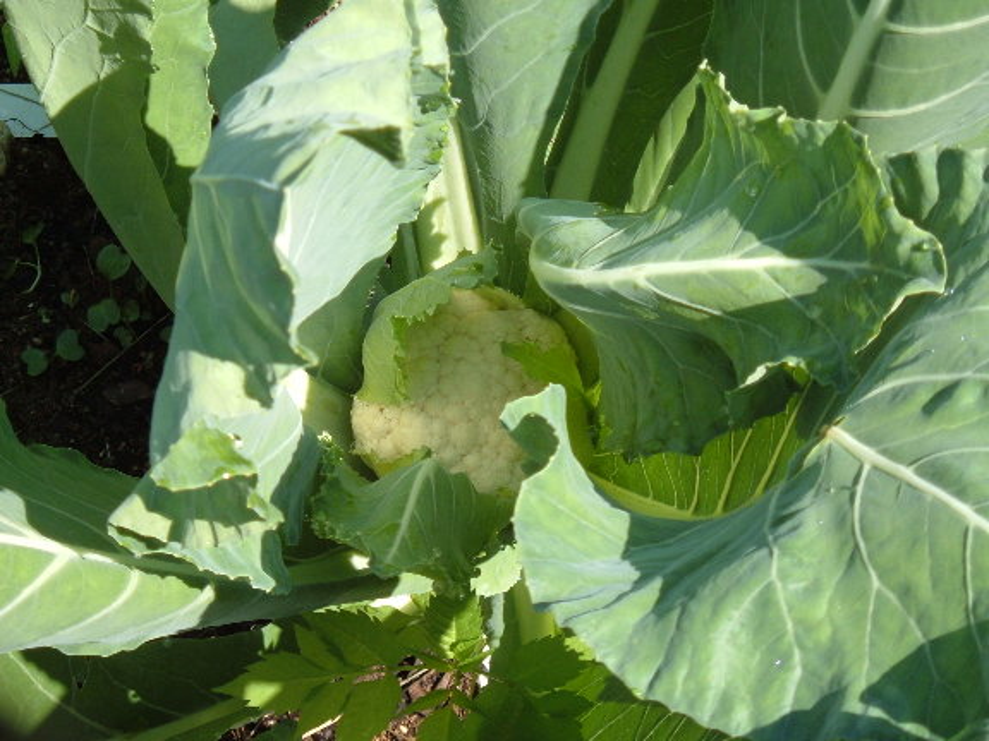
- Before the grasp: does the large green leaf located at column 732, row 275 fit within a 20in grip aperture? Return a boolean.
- true
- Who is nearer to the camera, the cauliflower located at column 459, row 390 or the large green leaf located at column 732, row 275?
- the large green leaf
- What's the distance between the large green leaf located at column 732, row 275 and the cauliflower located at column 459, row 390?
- 24cm
